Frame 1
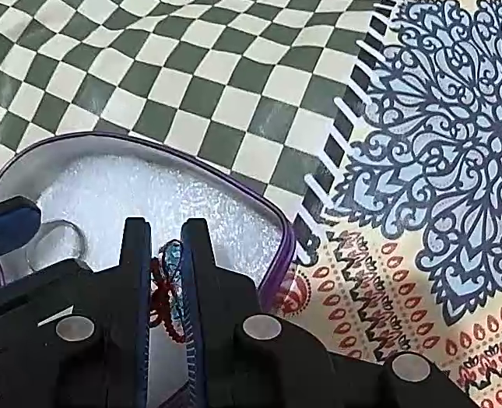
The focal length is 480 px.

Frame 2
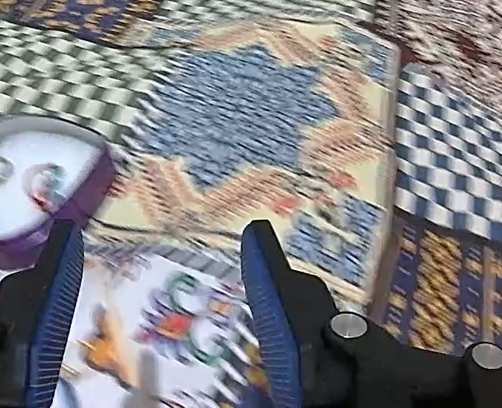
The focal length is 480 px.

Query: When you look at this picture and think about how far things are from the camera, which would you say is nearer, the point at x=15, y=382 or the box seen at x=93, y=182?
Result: point at x=15, y=382
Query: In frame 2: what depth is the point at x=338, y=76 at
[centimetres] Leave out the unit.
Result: 33.6
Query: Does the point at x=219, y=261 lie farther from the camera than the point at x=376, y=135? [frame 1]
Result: no
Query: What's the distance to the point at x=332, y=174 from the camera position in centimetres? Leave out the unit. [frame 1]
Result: 16.8
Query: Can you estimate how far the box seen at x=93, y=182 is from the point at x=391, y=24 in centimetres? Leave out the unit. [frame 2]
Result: 29.6
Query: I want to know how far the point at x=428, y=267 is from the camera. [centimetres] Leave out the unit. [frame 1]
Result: 15.4
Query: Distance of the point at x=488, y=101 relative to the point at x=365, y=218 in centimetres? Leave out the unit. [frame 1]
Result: 7.0
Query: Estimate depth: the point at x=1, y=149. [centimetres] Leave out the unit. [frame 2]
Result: 28.2
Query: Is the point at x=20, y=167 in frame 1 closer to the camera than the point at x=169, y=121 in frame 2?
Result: yes
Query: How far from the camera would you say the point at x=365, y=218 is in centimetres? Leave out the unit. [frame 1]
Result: 16.3
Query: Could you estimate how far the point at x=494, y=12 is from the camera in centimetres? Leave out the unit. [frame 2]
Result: 48.3
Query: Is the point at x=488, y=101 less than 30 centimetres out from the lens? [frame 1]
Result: yes
